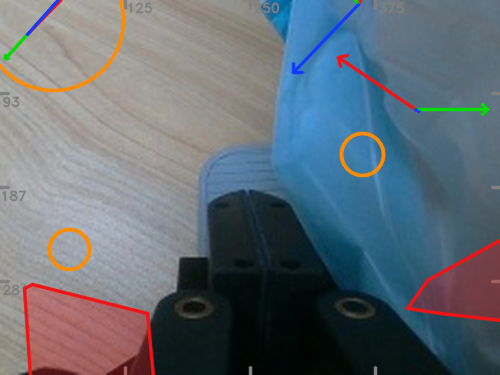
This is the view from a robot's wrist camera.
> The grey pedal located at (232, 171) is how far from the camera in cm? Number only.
14.3
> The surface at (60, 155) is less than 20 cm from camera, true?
yep
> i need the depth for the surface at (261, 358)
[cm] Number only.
7.9
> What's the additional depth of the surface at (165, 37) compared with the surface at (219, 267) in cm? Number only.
9.4
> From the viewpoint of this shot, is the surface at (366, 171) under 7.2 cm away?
nope
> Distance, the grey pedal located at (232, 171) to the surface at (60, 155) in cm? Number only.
5.1
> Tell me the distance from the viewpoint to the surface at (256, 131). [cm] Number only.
15.5
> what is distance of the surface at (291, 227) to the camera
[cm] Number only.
9.4
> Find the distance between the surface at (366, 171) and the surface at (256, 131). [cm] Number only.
6.0
